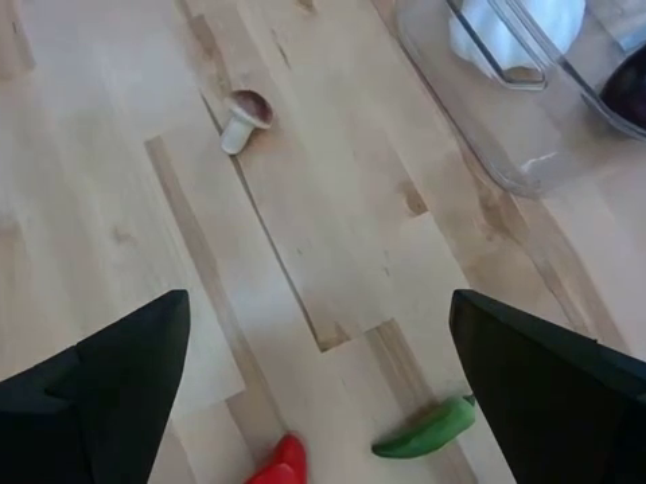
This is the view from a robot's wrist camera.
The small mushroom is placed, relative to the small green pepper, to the left in this shot.
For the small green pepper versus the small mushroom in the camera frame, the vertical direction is down.
